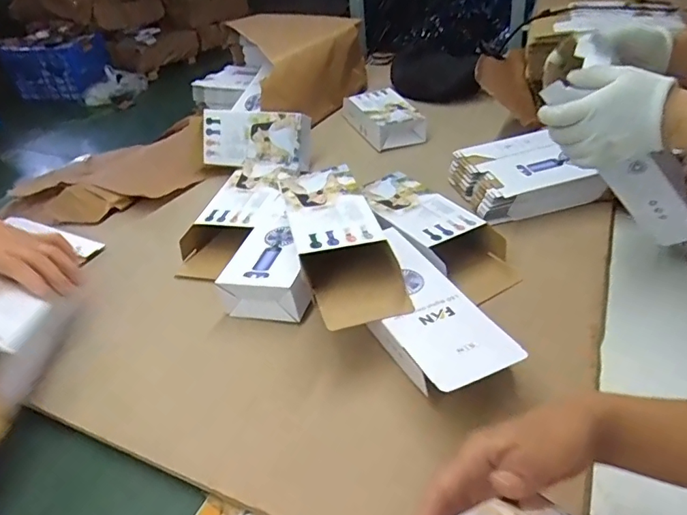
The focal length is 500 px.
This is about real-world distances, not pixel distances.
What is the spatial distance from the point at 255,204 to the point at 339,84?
52.6cm

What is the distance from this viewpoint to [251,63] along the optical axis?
1.18 m

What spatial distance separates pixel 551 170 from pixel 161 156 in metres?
0.68

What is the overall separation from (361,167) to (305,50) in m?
0.26

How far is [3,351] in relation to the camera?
454 millimetres

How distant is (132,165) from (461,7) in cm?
114.8

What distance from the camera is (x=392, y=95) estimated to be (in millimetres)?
1027

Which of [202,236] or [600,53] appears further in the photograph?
[202,236]

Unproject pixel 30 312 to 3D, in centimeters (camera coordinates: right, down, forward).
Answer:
(-32.2, 5.6, 51.0)

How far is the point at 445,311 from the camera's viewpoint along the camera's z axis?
50.7 centimetres

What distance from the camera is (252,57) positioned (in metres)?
1.17

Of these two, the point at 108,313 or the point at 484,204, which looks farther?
the point at 484,204

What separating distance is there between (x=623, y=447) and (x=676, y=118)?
0.34 metres

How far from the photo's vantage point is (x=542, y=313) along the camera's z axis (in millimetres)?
776

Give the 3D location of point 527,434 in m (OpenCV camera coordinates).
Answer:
(0.113, 0.109, 0.306)

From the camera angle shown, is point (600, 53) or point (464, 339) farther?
point (600, 53)

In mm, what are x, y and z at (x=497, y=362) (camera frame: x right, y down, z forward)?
(138, 94, 445)

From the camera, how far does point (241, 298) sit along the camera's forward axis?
588 mm

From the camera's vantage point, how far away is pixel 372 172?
0.97m

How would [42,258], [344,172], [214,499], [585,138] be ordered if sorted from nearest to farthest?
[214,499] → [585,138] → [42,258] → [344,172]

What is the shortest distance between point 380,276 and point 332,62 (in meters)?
0.69

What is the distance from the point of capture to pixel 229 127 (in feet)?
2.88

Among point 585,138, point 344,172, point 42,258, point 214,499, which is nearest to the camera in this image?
point 214,499
